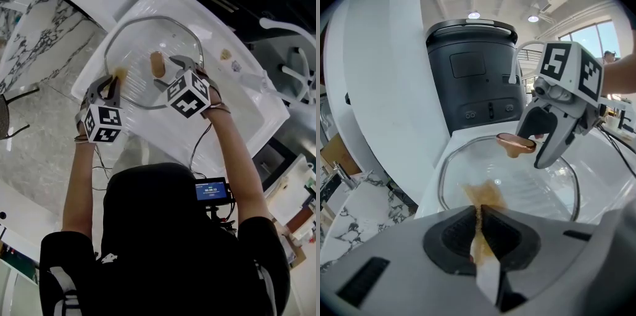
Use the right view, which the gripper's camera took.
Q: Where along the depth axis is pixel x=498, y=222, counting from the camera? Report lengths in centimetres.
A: 7.1 cm
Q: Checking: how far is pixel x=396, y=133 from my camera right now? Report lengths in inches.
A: 7.5 in
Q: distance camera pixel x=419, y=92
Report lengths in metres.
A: 0.213 m
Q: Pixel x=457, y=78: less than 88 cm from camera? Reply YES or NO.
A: YES
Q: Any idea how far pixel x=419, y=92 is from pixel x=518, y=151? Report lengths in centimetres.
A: 31.1 cm
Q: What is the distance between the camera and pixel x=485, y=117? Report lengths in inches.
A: 19.2 in
